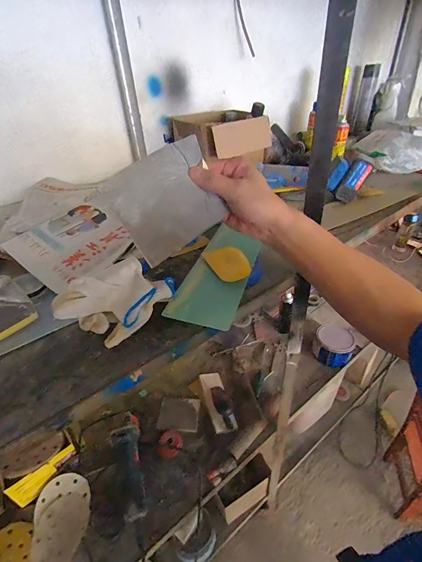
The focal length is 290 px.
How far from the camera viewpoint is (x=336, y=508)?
3.936 ft

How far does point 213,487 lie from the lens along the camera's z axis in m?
0.739

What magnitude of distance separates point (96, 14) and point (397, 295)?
32.89 inches

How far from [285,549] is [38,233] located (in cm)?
139.9

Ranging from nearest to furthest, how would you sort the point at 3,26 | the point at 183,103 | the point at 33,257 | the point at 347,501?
the point at 33,257
the point at 3,26
the point at 183,103
the point at 347,501

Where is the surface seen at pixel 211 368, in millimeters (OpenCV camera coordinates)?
(1, 305, 994)

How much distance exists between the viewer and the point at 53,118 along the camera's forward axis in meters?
0.722

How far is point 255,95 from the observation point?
1119mm

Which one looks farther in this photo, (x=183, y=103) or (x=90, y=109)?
(x=183, y=103)

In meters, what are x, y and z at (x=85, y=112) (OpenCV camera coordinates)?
(-0.326, -0.439, 0.746)

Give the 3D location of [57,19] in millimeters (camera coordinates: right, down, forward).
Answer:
(-337, -573, 628)

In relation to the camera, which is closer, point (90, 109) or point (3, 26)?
point (3, 26)

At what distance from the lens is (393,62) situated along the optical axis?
4.197 feet

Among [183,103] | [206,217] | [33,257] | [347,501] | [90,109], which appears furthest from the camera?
[347,501]

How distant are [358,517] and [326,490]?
14.3 centimetres

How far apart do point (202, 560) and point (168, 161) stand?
1400mm

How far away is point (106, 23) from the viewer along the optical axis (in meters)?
0.657

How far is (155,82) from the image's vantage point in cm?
78.2

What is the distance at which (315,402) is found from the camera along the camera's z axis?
1398 mm

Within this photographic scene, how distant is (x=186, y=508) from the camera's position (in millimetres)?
718

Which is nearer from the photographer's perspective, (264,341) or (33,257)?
(33,257)

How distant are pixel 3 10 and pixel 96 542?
3.868ft

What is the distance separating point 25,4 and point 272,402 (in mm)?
1165
